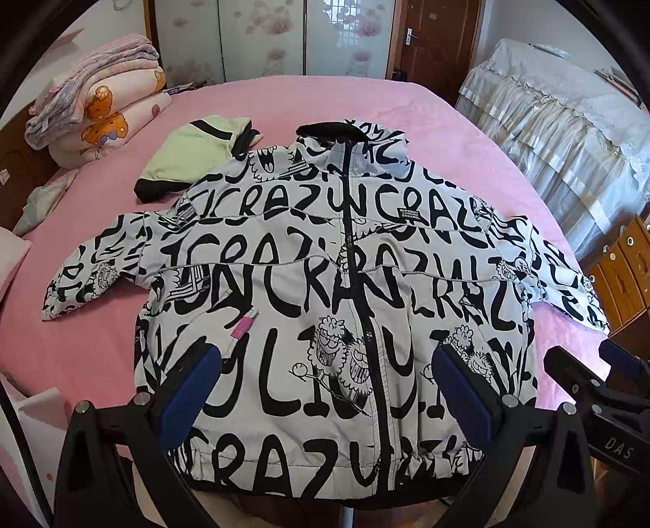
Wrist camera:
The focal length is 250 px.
**What is the depth separation between pixel [528, 178] and pixel [328, 81], the farther of the two?**
~15.5 cm

**Is pixel [305, 451] at less than 30 cm from the camera?**
yes

**How far from the camera would you say pixel [440, 433] is?**
~23.0 cm

**If you measured from the camera, would pixel [258, 138] or pixel [359, 272] be closer?**
pixel [359, 272]

**How far do you reckon pixel [440, 433] is from pixel [328, 81]?**
~151.1 cm

